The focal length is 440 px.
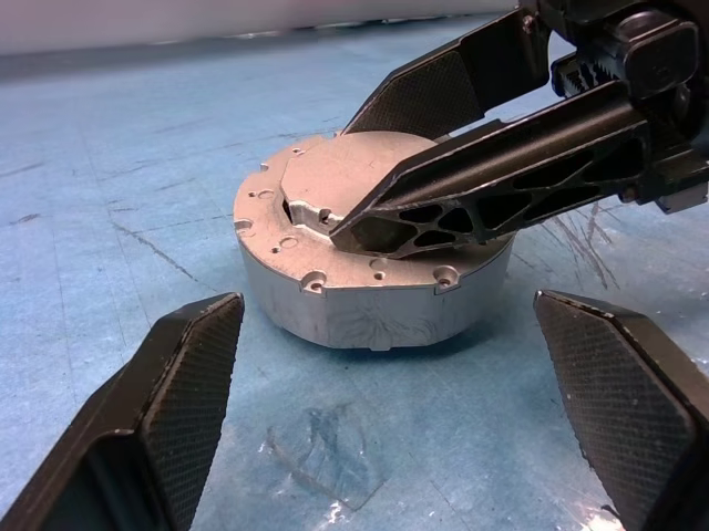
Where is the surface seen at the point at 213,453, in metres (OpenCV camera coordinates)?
(-0.028, 0.037, 0.087)

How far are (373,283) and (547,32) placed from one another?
0.100 meters

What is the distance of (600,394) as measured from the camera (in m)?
0.077

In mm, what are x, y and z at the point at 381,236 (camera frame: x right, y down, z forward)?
(7, -9, 119)

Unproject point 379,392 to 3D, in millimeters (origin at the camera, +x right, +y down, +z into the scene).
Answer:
(7, 36, 127)

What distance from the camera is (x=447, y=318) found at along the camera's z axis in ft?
0.408

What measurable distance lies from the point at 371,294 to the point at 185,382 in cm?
5.6

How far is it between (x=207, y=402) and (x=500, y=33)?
13.8 centimetres

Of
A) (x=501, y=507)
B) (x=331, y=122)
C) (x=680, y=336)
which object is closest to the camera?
(x=501, y=507)

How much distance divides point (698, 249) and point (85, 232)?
0.268 m

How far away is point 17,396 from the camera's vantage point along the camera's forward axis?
125 mm

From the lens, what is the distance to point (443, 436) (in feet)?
0.379

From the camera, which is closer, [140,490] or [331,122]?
[140,490]

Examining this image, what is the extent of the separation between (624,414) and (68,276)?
0.188 metres

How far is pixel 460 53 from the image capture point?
0.143 metres

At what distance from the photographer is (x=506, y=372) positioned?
0.433ft

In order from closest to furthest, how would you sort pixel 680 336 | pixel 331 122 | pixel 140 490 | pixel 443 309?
pixel 140 490 < pixel 443 309 < pixel 680 336 < pixel 331 122

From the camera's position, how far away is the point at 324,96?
345 millimetres

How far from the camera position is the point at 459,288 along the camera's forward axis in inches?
4.66

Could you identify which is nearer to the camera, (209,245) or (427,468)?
(427,468)

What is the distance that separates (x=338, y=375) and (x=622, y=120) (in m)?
0.098

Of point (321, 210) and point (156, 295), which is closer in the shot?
point (321, 210)

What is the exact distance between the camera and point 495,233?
0.108 m
